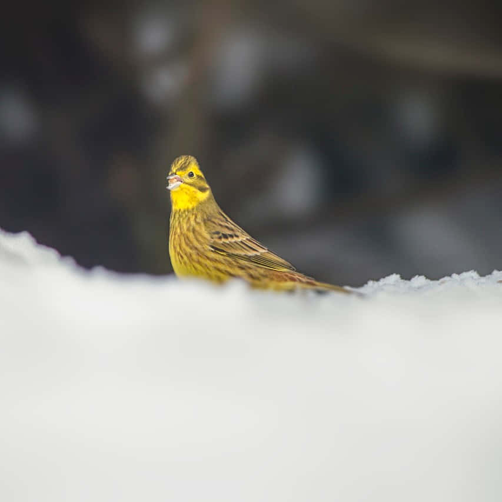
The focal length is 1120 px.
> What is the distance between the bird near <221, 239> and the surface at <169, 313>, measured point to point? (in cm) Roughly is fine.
35 centimetres
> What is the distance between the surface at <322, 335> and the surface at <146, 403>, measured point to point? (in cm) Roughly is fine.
8 centimetres
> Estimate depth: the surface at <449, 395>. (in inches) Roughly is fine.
18 inches
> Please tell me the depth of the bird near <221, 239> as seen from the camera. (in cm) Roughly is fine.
80 centimetres
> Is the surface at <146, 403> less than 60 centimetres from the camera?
yes
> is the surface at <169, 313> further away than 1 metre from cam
no
